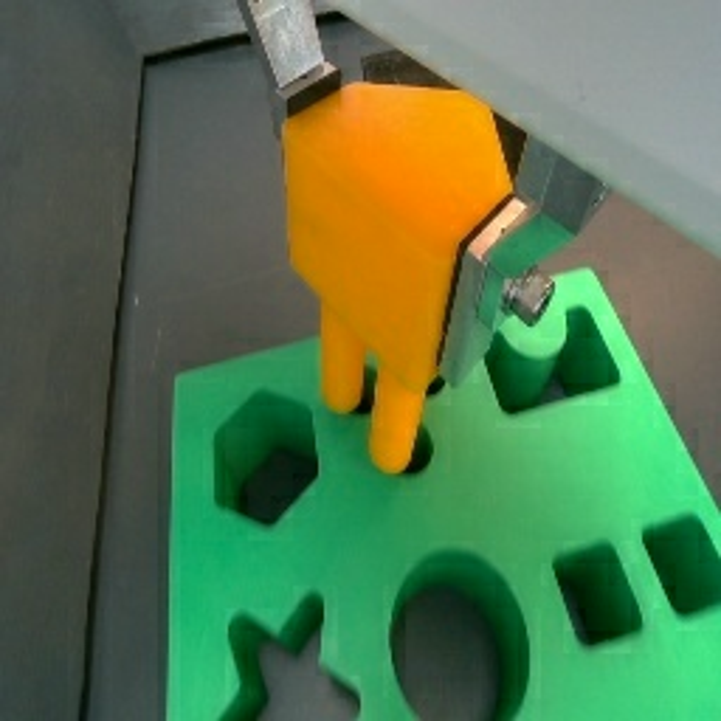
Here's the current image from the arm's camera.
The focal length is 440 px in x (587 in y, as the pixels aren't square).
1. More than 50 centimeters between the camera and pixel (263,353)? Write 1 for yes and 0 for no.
0
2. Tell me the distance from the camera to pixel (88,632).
About 22 centimeters
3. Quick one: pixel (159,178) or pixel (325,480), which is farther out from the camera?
Pixel (159,178)
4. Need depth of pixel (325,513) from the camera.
About 19 centimeters
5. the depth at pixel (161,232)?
About 35 centimeters
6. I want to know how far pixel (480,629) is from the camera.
About 21 centimeters
